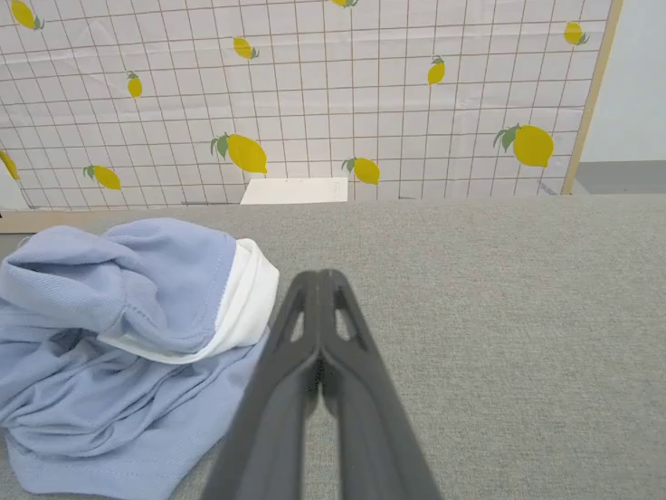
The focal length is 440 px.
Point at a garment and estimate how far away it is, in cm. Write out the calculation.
Location: (88, 360)
Endpoints: (8, 456), (209, 228)
Apparent size = √((209 - 8)² + (456 - 228)²) = 304 px
Actual size ≈ 16.5 cm
Distance = focal length × actual size / apparent size = 440 × 16.5 / 304 = 23.9 cm
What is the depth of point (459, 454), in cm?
21.8
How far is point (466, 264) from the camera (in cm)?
33.7
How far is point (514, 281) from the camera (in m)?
0.32
